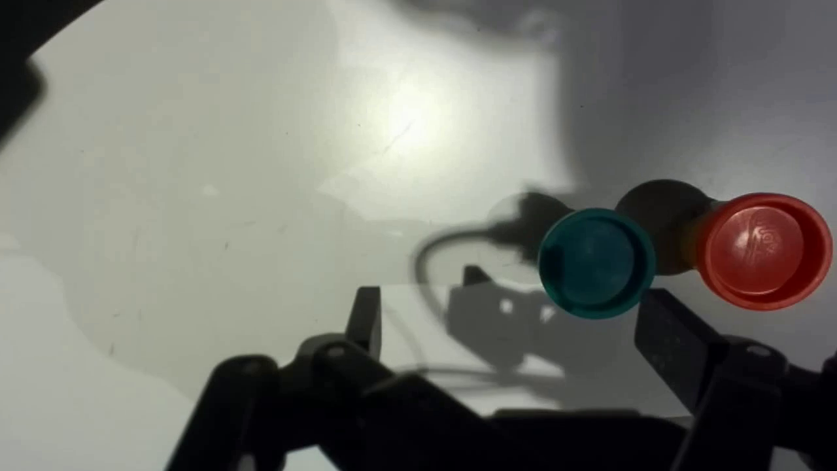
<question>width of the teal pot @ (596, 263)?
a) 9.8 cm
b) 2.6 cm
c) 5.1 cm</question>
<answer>c</answer>
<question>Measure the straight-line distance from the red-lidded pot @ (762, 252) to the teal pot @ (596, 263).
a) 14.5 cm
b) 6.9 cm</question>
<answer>b</answer>
